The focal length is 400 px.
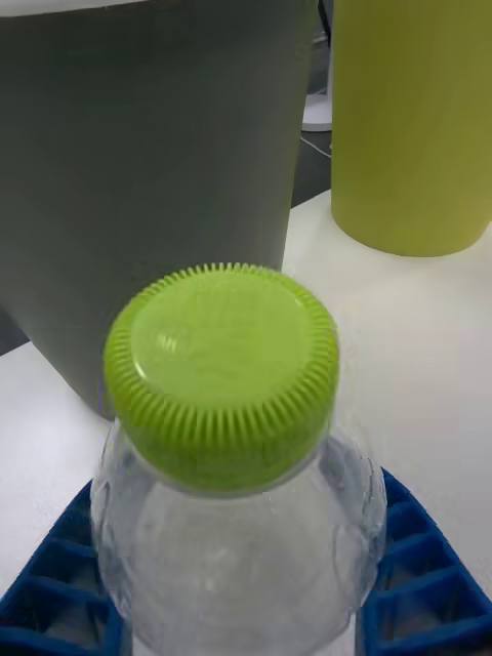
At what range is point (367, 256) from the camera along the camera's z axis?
38.6cm

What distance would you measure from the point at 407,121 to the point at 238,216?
206mm

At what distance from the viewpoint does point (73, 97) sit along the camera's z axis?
4.07 inches

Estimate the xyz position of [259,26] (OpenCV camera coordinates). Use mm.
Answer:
(4, -87, 115)

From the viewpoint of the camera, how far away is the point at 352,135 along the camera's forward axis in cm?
33.6

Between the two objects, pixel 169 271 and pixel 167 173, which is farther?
pixel 169 271

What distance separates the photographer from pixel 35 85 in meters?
0.099

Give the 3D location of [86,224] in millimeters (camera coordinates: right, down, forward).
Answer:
(-54, -36, 137)

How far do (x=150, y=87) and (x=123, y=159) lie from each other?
0.073 feet

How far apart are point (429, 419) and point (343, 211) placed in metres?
0.224

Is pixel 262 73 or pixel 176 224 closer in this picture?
pixel 262 73

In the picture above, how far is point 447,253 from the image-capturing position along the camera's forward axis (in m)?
0.382

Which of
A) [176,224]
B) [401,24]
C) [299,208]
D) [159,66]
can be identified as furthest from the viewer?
[299,208]

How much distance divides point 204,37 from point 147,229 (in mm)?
62

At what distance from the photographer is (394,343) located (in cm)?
31.2

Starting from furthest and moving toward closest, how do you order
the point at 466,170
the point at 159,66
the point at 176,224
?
the point at 466,170 → the point at 176,224 → the point at 159,66

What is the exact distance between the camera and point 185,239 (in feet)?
0.511

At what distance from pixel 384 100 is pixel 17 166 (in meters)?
0.271

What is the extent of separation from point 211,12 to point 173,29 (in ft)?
0.037

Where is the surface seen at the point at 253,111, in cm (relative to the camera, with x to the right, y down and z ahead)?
(0.3, -7.3, 13.4)

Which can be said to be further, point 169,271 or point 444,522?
point 444,522

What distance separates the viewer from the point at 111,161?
0.396ft

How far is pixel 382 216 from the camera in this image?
1.195 ft
